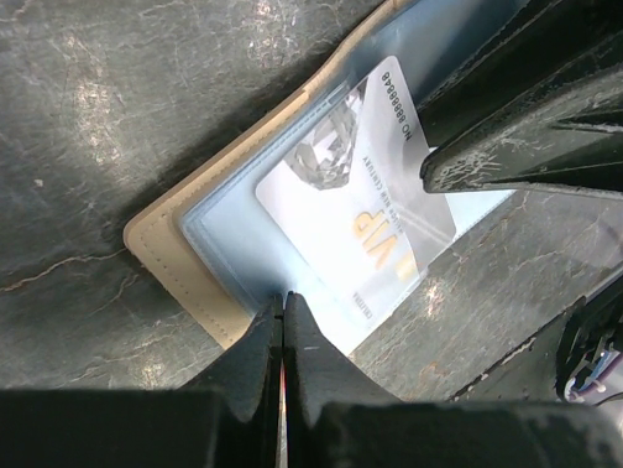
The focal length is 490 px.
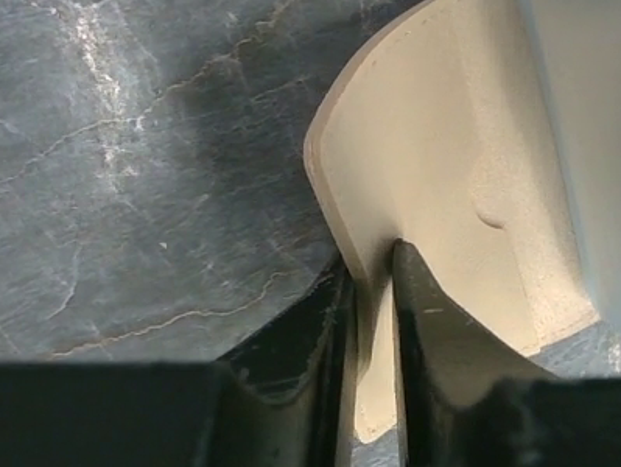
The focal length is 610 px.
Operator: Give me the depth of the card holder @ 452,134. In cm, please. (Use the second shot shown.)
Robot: 14.6 centimeters
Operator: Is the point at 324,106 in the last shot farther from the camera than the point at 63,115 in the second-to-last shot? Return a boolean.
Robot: True
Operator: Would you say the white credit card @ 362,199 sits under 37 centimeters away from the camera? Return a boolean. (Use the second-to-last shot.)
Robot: True
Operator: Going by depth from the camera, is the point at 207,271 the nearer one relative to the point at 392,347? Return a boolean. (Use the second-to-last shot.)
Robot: True
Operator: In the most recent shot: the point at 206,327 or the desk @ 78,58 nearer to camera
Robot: The desk @ 78,58
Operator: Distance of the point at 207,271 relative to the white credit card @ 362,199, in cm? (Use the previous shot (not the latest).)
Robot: 5.4 centimeters
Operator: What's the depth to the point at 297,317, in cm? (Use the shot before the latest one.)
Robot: 12.0 centimeters
